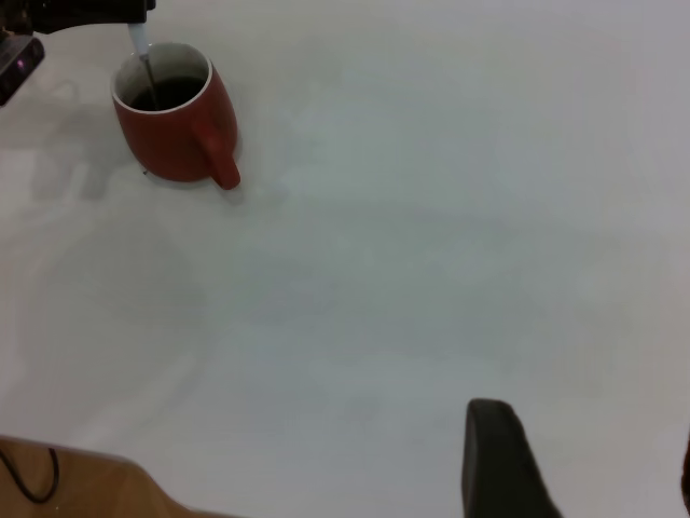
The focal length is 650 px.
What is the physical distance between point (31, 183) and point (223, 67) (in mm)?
214

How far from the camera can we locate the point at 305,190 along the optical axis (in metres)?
0.585

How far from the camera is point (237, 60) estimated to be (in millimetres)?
666

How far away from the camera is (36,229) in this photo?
0.571 m

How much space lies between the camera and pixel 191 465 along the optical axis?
0.468 meters

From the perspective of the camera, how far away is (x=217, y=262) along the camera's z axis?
55.0 cm

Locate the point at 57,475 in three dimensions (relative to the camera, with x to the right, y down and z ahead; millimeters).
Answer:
(-516, 387, 1215)

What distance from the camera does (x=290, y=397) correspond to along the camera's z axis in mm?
491

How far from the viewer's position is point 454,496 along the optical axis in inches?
17.88

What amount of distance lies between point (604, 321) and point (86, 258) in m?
0.424

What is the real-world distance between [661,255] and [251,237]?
1.118 feet

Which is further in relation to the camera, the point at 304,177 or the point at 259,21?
the point at 259,21

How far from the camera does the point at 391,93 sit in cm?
64.0

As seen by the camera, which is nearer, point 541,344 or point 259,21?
point 541,344

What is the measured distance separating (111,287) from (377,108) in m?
0.294

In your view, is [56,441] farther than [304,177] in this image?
No

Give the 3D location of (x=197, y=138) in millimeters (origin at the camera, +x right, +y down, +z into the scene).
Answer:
(-116, -103, 541)

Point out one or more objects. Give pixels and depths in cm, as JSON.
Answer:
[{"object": "cup", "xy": [177, 136], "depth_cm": 53.8}]
